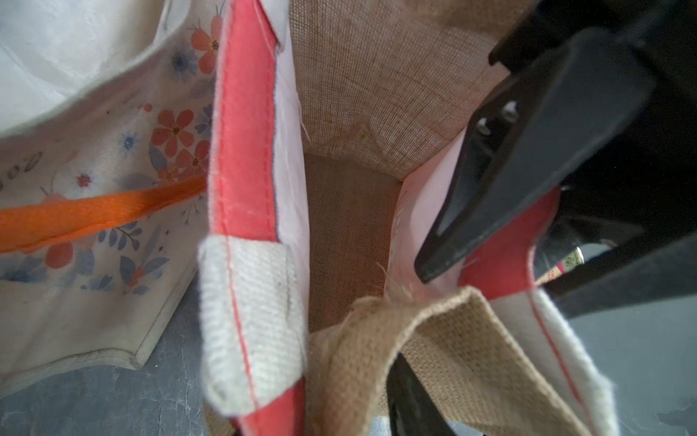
Along the approach vector, what's the offset from the TCP to the canvas bag at (x=390, y=75)? Report lengths in m. -> About 0.157 m.
How much do the fingers need to go left or right to get in line with the canvas bag at (x=390, y=75)? Report lengths in m. -> Right 0.035 m.
